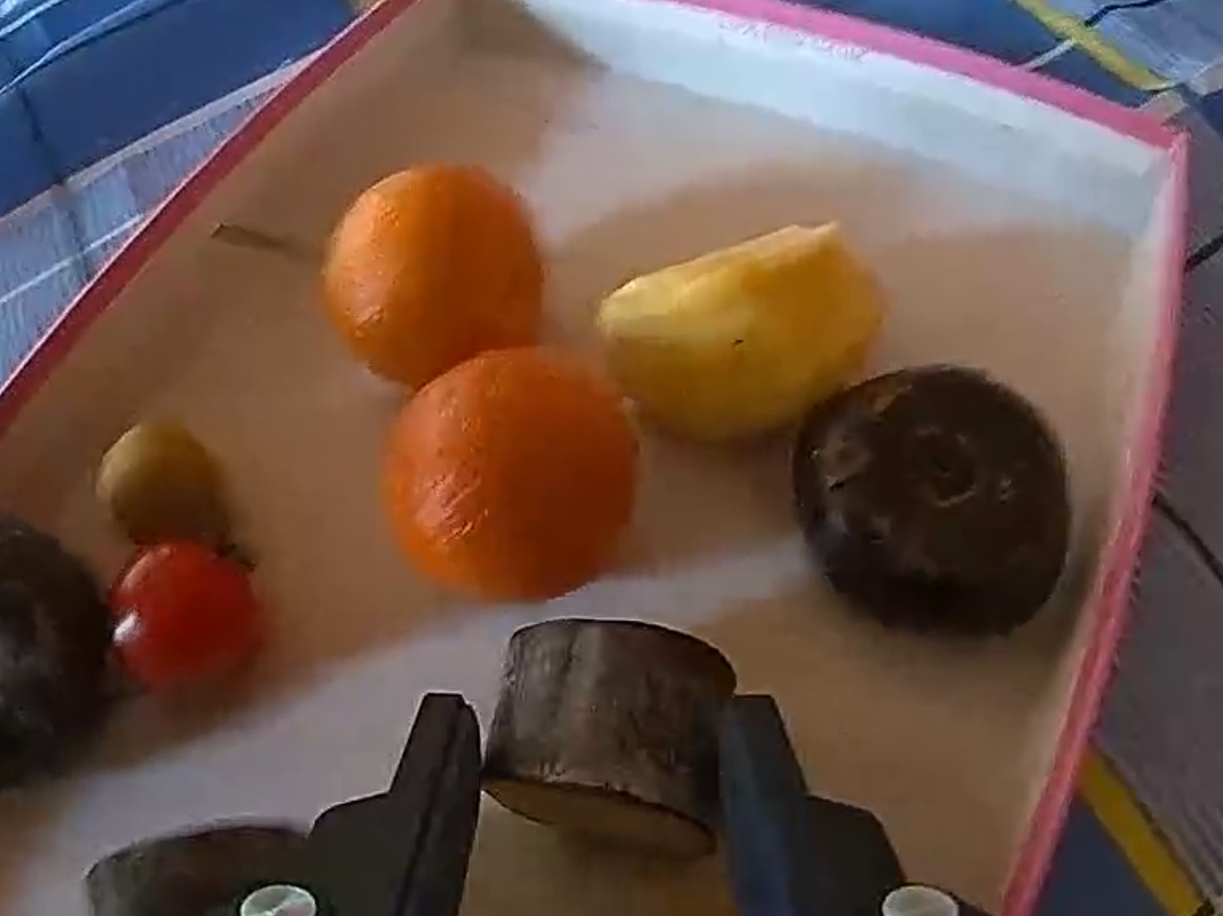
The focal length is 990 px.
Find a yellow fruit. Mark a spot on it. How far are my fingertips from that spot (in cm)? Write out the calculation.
Where the fingertips would meet: pixel (602, 731), depth ≈ 12.9 cm
Yellow fruit: pixel (745, 334), depth ≈ 15.3 cm
Ahead = object depth - fingertip depth = 15.3 - 12.9 = 2.4 cm
Right of the fingertips ≈ 2.3 cm
Down from the fingertips ≈ -5.6 cm
Distance = sqrt(ahead^2 + right^2 + down^2) = sqrt(2.4^2 + 2.3^2 + (-5.6)^2) = 6.5 cm
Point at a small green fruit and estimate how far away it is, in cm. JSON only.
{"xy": [159, 477], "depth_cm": 16.2}
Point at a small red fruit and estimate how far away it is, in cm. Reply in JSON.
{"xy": [183, 613], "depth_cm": 14.7}
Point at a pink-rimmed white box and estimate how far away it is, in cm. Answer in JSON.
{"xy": [1138, 366], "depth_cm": 15.2}
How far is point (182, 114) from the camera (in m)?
0.261
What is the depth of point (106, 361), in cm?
18.5
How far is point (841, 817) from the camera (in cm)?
9.4
